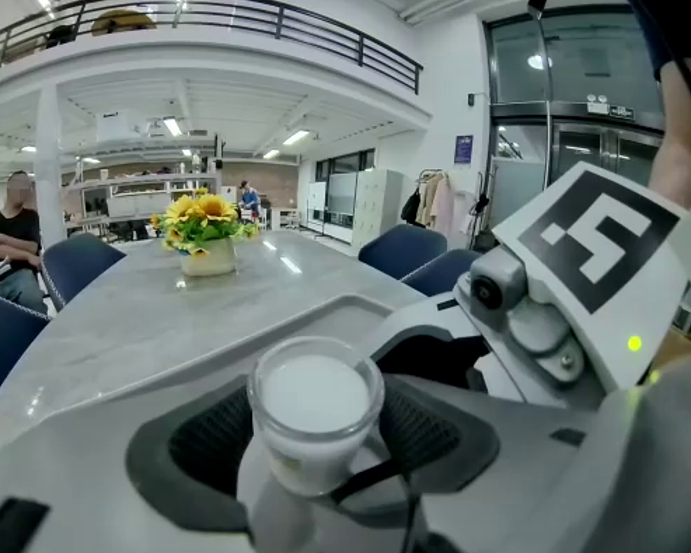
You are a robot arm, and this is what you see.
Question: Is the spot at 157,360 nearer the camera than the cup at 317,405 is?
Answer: no

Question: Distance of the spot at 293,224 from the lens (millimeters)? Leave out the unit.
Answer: 5853

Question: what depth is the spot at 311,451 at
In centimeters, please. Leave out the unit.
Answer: 6.3

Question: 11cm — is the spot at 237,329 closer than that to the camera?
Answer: no

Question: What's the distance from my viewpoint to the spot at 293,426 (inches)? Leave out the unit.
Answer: 2.5

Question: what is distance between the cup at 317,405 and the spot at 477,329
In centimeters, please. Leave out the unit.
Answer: 9.1

